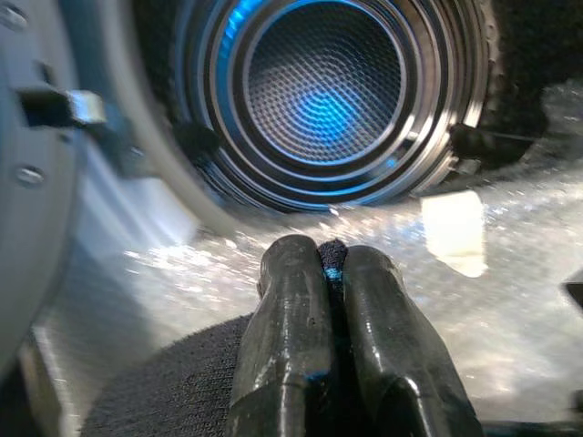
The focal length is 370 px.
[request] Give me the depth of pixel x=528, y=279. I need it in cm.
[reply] ~22.7 cm
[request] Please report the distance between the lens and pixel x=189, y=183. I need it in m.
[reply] ~0.243 m
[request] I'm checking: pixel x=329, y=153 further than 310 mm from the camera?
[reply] yes
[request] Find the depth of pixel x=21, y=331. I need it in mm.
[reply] ~180 mm
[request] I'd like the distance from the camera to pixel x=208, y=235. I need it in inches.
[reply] ~9.4 in
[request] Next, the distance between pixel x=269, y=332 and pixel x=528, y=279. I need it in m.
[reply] ~0.222 m
